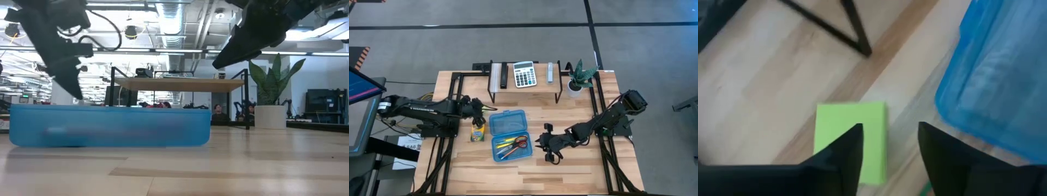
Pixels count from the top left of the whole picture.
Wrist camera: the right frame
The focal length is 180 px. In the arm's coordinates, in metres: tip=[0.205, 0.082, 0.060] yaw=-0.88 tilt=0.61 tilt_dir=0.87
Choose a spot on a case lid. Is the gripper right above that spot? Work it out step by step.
Case lid: at (992, 82)
Spot straight below the gripper: (893, 136)
Gap right in the image ≈ 0.102 m
Gap up in the image ≈ 0.053 m
Image right, in the arm's axes = (cos(yaw), sin(yaw)) = (cos(-0.88), sin(-0.88)) = (0.637, -0.771)
Image up, in the arm's axes = (-sin(yaw), cos(yaw)) = (0.771, 0.637)
Move = gap right · image right + gap up · image up = 0.102 · (0.637, -0.771) + 0.053 · (0.771, 0.637) = (0.106, -0.045) m
New position = tip + move = (0.205, 0.082) + (0.106, -0.045) = (0.311, 0.037) m
Length of the move = √(0.106² + (-0.045)²) = 0.115 m
Lined up (within 0.02 m)? 0.115 ≥ 0.02, so no
